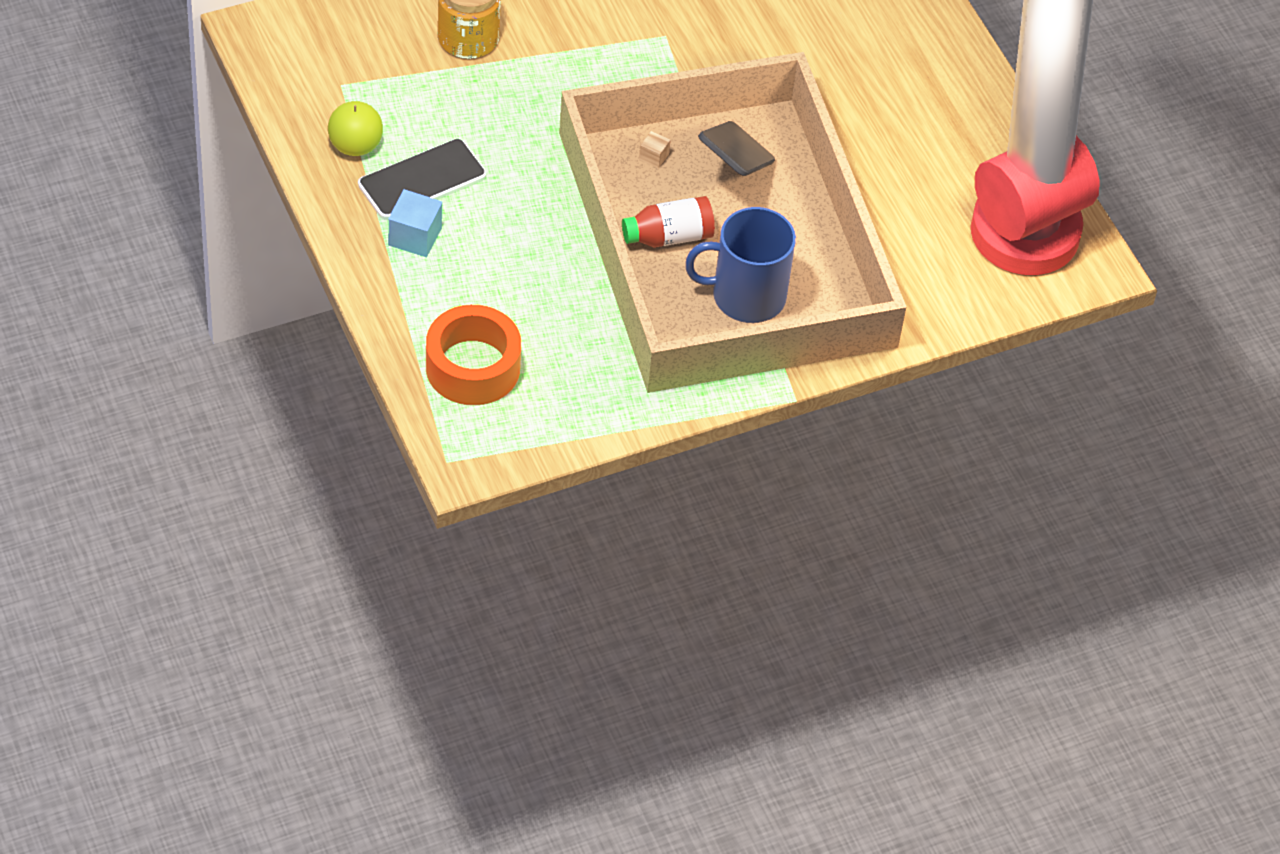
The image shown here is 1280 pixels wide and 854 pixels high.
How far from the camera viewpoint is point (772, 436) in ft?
15.12

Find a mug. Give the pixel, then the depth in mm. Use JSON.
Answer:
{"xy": [750, 264], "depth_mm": 3800}

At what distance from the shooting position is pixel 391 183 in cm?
396.8

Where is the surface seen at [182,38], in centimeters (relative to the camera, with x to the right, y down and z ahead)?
(-67.5, -57.3, 497.4)

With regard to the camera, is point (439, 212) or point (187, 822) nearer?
point (439, 212)

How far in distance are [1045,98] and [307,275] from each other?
124.5cm

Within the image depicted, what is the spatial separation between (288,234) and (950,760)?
1125 mm

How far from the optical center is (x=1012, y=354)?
4.72m

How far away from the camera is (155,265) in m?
4.72

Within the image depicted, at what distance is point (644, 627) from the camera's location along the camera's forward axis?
14.467 feet

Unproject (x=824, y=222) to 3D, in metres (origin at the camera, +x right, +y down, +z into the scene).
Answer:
(0.218, -0.241, 3.981)

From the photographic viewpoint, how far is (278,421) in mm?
4570

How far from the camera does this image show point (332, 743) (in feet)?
14.03

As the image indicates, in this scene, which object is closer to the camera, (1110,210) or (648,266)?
(648,266)

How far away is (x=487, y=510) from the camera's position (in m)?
3.74

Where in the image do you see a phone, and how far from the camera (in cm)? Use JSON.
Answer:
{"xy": [736, 148], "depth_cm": 394.4}

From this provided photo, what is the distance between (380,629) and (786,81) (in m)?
0.91

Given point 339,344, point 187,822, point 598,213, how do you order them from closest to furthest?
point 598,213
point 187,822
point 339,344

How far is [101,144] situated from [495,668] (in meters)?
1.05
